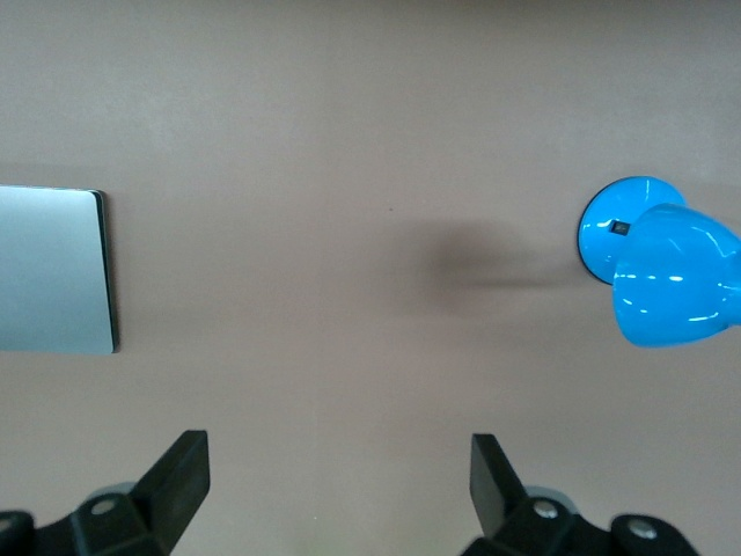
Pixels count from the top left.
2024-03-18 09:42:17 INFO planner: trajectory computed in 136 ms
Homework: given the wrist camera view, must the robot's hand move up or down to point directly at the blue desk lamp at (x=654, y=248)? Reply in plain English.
Up, in the camera frame.
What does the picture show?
A shiny blue lamp and a flat silver-grey object with a dark edge lie on a plain beige-grey surface, with two black gripper fingers at the bottom.
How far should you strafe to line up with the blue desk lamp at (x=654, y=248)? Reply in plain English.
Close to 22.8 cm right.
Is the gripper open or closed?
The gripper is open.
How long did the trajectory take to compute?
136 ms
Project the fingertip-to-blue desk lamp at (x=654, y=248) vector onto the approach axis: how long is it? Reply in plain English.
18.3 cm from the fingertips.
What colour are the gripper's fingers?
The gripper's fingers are black.
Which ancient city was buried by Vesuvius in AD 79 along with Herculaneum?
Pompeii was buried by the eruption.
